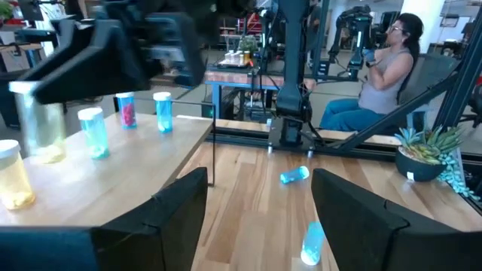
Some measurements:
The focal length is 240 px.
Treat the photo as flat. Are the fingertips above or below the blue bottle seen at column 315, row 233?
In the photo, the fingertips are above the blue bottle seen at column 315, row 233.
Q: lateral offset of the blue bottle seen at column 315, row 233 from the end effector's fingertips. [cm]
Best guess: 8.8 centimeters right.
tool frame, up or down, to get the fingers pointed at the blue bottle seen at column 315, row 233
You'd move down.
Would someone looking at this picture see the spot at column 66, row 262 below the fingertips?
Yes.
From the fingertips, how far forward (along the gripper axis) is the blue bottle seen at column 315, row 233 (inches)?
Approximately 6.7 inches.
